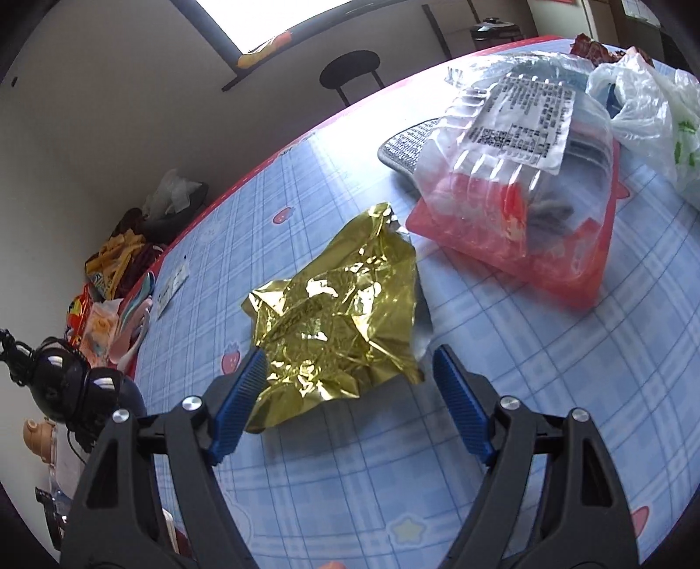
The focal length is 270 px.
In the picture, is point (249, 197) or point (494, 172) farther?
point (249, 197)

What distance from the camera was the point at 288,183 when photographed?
0.327 meters

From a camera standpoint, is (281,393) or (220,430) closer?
(220,430)

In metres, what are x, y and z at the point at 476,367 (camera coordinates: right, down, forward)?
(0.061, 0.042, 0.115)

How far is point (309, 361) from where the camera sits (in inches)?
5.72

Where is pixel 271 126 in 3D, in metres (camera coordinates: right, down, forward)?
(-0.341, -0.666, 0.989)

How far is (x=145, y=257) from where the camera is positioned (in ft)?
2.050

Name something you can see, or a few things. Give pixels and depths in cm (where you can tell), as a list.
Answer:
- worktop (576, 357)
- gold wrapper (341, 324): 13.8 cm

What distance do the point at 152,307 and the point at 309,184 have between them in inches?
13.24

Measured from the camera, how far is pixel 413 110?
290mm

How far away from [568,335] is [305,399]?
5.46 inches

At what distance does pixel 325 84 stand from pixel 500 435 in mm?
1136

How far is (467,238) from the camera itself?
5.31 inches

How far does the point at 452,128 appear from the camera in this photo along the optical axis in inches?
4.65

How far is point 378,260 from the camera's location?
15.0 centimetres

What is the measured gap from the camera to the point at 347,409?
13.5cm

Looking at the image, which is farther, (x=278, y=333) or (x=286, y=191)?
(x=286, y=191)
